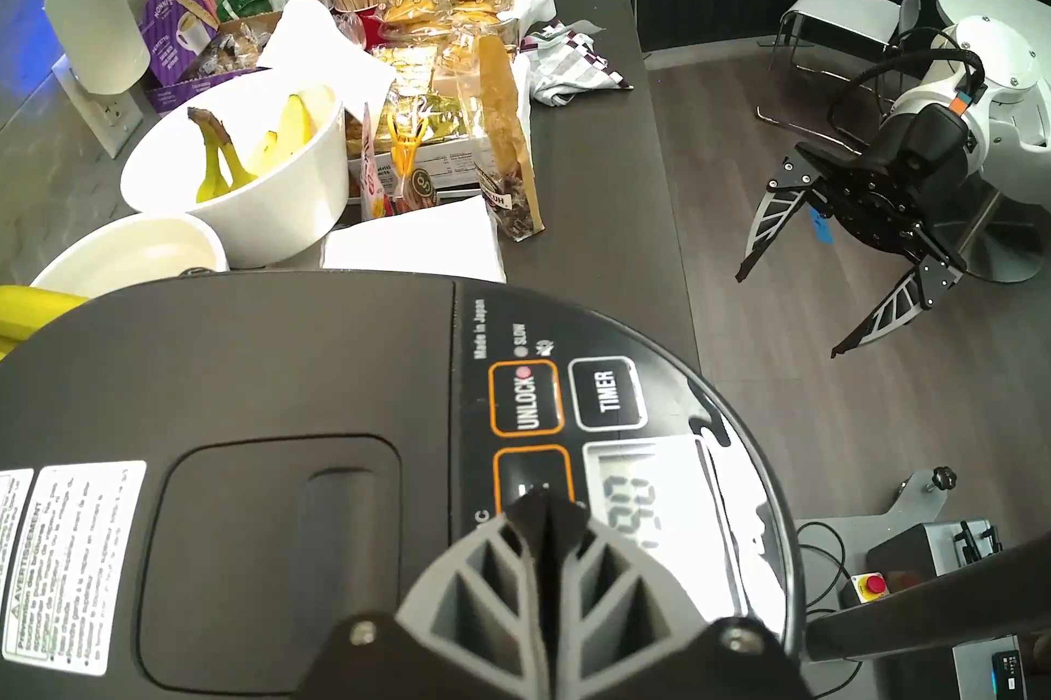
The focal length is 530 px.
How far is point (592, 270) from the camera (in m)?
0.590
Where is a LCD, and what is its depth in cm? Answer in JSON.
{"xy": [641, 501], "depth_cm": 12.1}
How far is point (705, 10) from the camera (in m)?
2.187
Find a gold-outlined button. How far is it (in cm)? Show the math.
Position in the image: (528, 482)
Opposite edges: (495, 479), (572, 470)
Size in pixels = √((572 − 495)² + (479 − 470)²) = 78 px
Physical size ≈ 1.8 cm
Depth = focal length × physical size / size in pixels = 530 × 1.8 / 78 = 12.2 cm
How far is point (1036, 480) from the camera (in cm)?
128.7
